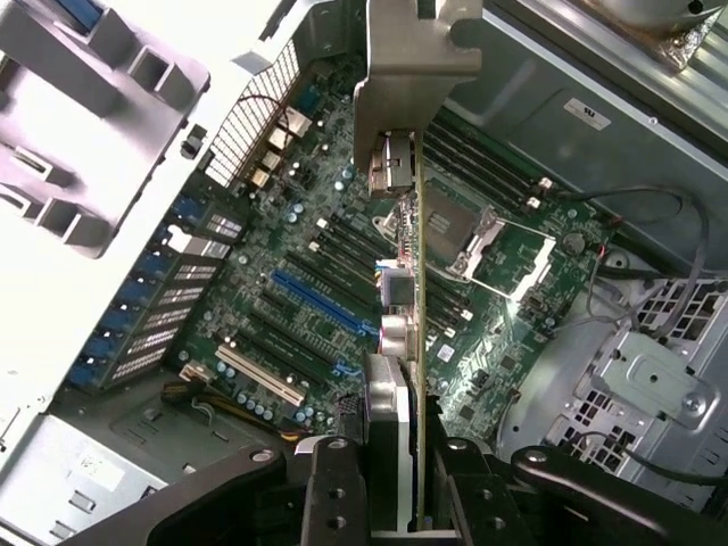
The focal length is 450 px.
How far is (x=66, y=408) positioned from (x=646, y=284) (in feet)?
1.586

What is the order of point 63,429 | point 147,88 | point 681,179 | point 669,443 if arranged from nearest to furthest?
point 63,429 < point 681,179 < point 669,443 < point 147,88

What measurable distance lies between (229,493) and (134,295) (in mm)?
225

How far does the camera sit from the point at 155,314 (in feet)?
1.015

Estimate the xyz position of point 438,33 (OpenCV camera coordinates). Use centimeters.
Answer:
(1.6, -5.2, 9.5)

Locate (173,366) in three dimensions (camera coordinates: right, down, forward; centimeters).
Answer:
(-16.8, 7.8, 39.7)

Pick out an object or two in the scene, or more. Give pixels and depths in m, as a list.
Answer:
- gpu (404, 340): 0.140 m
- green motherboard (283, 262): 0.398 m

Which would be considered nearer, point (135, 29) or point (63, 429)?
point (63, 429)

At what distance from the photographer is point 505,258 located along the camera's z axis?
0.406 meters

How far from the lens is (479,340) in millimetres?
405

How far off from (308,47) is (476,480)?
1.086 feet

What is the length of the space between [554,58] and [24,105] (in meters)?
0.447

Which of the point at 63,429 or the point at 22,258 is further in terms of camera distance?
the point at 22,258

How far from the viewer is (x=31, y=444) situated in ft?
0.829

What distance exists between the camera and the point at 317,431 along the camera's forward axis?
39.6cm

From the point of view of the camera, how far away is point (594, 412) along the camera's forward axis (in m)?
0.395

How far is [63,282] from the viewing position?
41.1 cm

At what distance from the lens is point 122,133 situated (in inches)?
16.10
